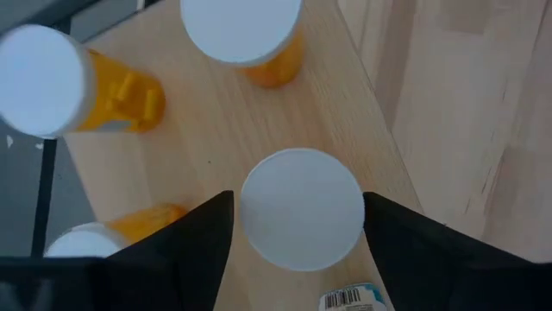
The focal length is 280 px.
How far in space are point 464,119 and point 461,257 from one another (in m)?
0.275

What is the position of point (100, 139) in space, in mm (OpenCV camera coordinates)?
(-117, -12, 183)

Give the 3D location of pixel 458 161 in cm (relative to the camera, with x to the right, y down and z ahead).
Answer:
(18.7, 0.3, 28.6)

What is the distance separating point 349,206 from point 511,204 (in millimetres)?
286

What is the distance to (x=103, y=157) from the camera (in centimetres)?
18.3

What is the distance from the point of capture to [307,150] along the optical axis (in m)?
0.097

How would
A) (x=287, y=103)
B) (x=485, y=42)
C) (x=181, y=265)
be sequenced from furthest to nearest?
(x=485, y=42) → (x=287, y=103) → (x=181, y=265)

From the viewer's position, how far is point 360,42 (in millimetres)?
294

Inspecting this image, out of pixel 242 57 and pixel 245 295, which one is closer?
pixel 242 57

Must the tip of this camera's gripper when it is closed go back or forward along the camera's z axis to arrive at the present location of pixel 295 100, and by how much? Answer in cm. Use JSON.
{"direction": "forward", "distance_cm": 5.3}

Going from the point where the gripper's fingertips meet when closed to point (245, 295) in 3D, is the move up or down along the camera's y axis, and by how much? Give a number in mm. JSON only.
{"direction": "down", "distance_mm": 67}

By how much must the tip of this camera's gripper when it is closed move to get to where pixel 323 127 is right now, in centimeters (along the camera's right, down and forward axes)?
(1.6, -3.7, 5.1)

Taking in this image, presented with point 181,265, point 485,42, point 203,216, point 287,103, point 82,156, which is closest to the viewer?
point 181,265

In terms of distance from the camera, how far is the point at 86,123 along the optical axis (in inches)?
4.76

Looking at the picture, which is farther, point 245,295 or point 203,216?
point 245,295

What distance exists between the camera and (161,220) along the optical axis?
15.2 centimetres

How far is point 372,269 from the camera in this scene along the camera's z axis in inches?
6.36

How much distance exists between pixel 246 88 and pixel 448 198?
9.75 inches

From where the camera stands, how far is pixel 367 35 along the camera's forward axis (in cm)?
29.2

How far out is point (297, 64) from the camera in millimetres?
153

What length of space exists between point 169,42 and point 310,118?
0.099 m

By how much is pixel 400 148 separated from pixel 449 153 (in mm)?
49

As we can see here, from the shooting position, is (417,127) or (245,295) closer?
(245,295)

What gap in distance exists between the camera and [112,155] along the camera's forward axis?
182mm

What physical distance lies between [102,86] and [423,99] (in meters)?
0.284

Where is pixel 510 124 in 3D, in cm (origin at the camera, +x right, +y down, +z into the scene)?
(23.3, -3.3, 27.6)

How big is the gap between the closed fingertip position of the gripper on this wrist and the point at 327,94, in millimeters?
77
